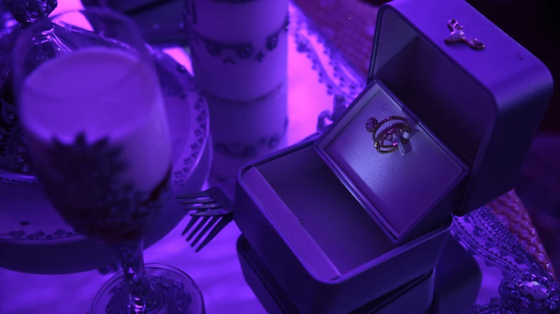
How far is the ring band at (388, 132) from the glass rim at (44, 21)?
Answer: approx 17.8 cm
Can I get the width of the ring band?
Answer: Around 2.2 cm, I'd say.
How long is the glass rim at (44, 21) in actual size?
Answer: It measures roughly 5.4 cm.
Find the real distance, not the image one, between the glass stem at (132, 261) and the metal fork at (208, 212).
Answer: Around 5.9 cm, point to point.
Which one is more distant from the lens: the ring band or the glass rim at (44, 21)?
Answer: The ring band lies farther out.
